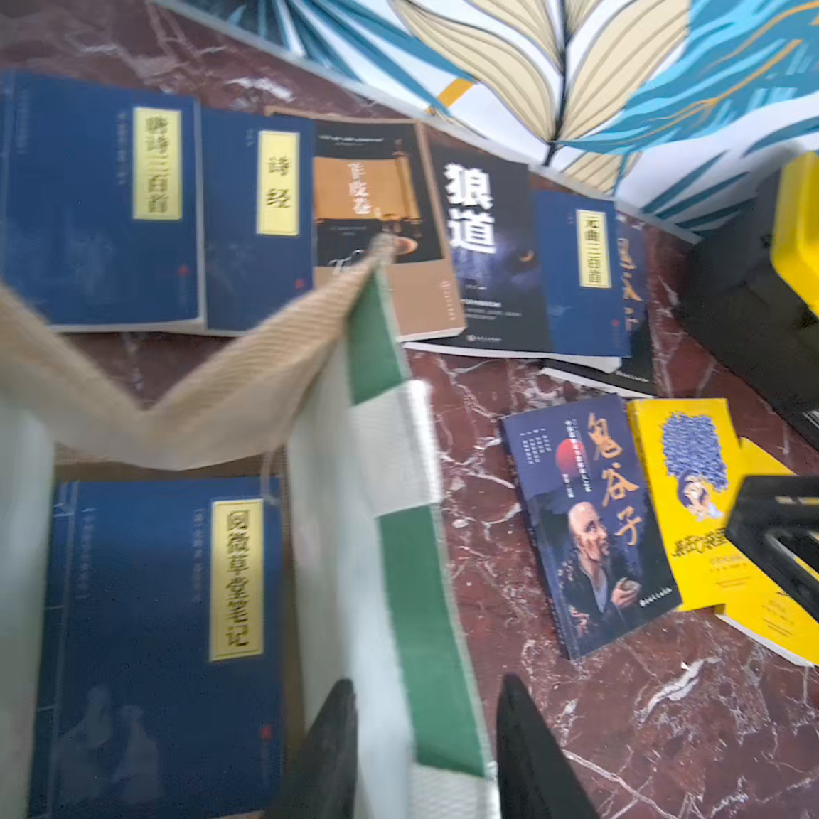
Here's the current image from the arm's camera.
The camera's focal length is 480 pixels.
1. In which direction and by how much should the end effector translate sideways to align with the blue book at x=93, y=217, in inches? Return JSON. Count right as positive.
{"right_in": -9.2}
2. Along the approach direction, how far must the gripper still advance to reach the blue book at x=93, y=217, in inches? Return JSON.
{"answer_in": 11.7}
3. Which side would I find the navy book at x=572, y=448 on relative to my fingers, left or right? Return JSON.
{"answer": "right"}
